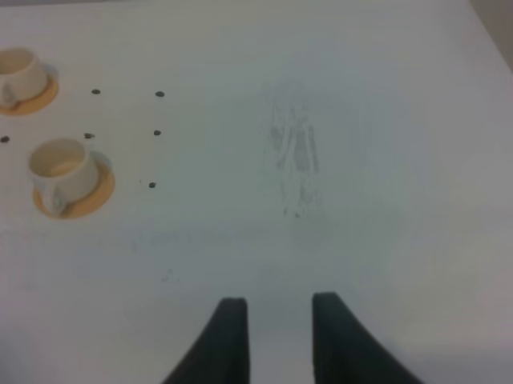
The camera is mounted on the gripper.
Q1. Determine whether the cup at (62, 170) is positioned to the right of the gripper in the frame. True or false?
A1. false

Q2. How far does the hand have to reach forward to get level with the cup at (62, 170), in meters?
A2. 0.335

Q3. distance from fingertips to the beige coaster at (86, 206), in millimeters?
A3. 361

